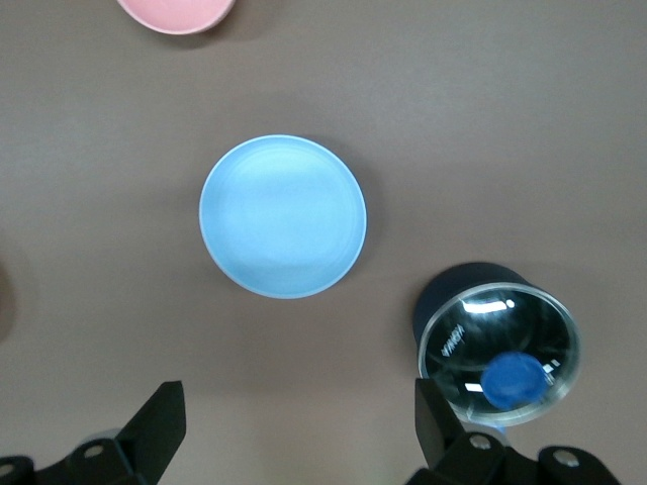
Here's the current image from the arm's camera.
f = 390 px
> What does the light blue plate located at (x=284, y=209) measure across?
0.200 m
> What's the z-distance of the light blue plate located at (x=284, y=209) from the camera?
0.483 m
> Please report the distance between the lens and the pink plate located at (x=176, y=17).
0.423 m
